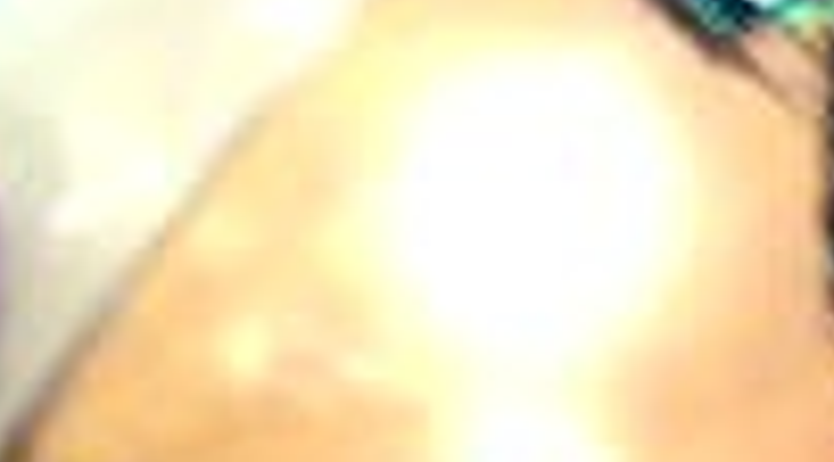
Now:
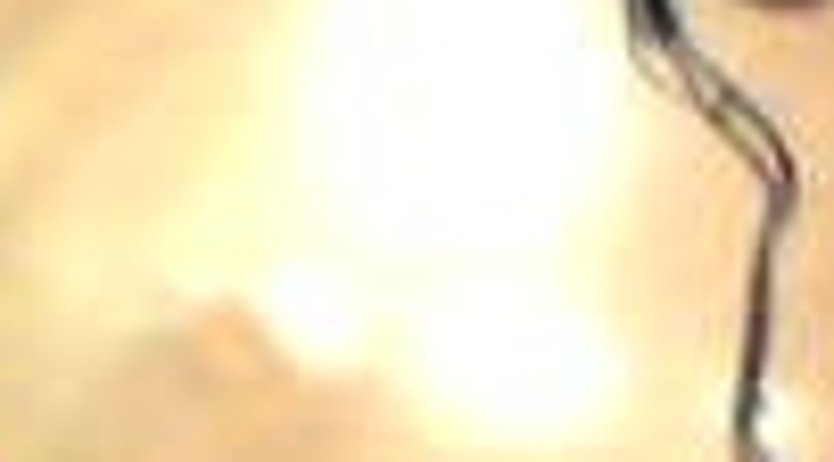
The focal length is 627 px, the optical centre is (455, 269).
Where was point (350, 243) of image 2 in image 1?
[599, 457]
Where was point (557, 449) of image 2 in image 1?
out of view
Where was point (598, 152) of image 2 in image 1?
[786, 405]
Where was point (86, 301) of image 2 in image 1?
out of view
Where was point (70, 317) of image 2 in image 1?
out of view
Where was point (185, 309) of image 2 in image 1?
out of view
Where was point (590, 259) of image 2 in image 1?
out of view
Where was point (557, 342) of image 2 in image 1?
out of view
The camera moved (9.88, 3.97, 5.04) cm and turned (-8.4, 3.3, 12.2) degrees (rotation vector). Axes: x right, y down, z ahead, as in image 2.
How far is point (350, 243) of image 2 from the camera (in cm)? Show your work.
Same point in image 1: (599, 457)
Lens distortion: small
Corrected for the turn = (599, 457) rotated by (8.4, -3.3, -12.2) degrees = (583, 330)
Parallax in x = 583 - 350 = 233 px
Pixels from centre = 583 - 455 = 128 px
Depth = (focal length × move right - pixels from centre × move ahead) / parallax = (627 × 9.88 - 128 × 5.04) / 233 = (6194.76 - 645.12) / 233 = 5549.64 / 233 = 23.8 cm
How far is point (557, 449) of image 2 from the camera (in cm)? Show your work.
Same point in image 1: out of view, so can't triangulate
Depth ≈ 23.5 cm
